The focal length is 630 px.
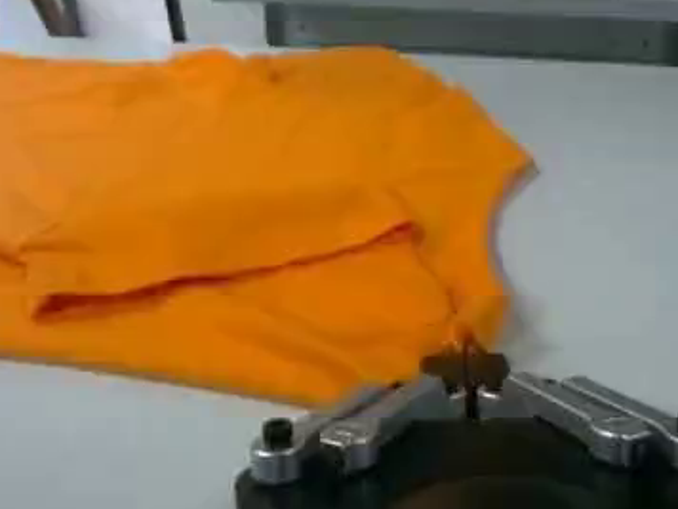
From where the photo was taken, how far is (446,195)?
1.091 feet

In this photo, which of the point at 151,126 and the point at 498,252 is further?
the point at 151,126

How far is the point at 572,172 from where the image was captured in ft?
1.148

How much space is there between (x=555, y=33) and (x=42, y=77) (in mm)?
1113

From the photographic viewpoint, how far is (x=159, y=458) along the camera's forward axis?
214mm

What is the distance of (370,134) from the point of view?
403 mm

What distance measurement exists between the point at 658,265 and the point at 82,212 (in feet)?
0.920

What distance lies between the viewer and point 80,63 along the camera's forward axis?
0.543 meters

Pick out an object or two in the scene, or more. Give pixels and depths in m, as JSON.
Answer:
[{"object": "cloth", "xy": [178, 212], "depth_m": 0.334}]

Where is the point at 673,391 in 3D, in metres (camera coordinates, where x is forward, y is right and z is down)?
(0.211, 0.119, 0.050)

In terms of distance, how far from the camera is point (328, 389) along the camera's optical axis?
227mm

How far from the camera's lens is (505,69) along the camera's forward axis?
501mm

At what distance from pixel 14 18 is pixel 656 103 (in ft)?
6.595

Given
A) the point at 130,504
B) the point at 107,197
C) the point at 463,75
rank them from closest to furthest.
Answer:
1. the point at 130,504
2. the point at 107,197
3. the point at 463,75

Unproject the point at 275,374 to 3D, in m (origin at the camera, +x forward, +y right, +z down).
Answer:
(0.236, -0.022, 0.043)

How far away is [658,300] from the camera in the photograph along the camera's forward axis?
0.828ft

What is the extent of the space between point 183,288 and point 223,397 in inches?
2.67

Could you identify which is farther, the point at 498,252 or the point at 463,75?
the point at 463,75
